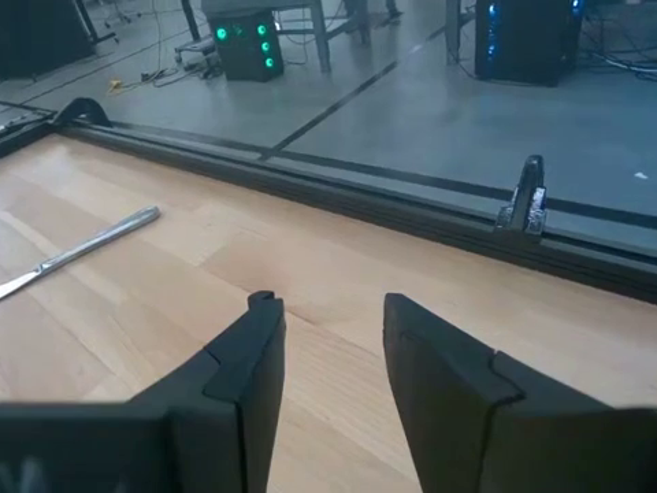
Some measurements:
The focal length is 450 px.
The surface at 574,193 and the surface at 466,386 are 179.7 centimetres apart.
The distance separating the surface at 214,318 and the surface at 490,85 is roughly 261.3 centimetres.
The direct distance between the surface at 240,364 and the surface at 229,93 works out to 349.5 centimetres.
